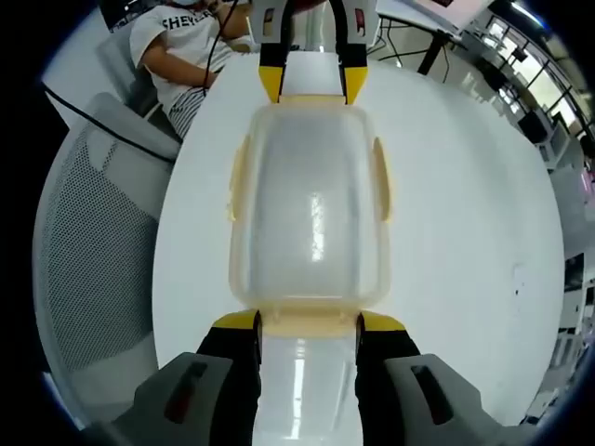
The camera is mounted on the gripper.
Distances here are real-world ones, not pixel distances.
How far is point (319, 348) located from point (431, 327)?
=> roughly 14 cm
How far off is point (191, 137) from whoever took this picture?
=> roughly 24 cm
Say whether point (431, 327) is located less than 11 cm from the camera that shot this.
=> no
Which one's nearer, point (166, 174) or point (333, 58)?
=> point (166, 174)
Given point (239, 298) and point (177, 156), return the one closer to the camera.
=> point (239, 298)
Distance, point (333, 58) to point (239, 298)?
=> roughly 46 cm
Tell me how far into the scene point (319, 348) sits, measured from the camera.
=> roughly 18 cm
